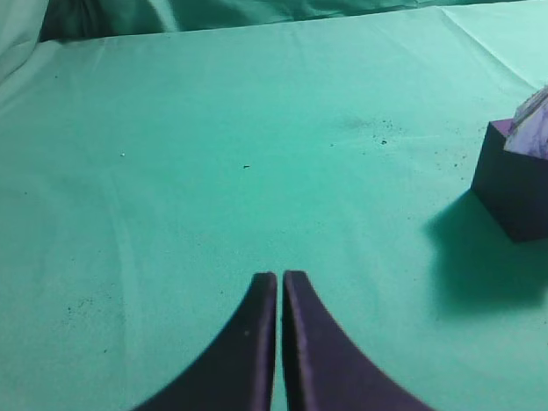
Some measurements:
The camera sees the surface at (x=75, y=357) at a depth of 26.1cm.
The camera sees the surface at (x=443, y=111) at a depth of 43.6cm.
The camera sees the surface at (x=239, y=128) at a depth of 44.1cm.
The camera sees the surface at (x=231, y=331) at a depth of 8.6cm.
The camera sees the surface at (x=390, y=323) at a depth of 26.1cm.
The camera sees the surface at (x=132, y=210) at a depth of 35.6cm.
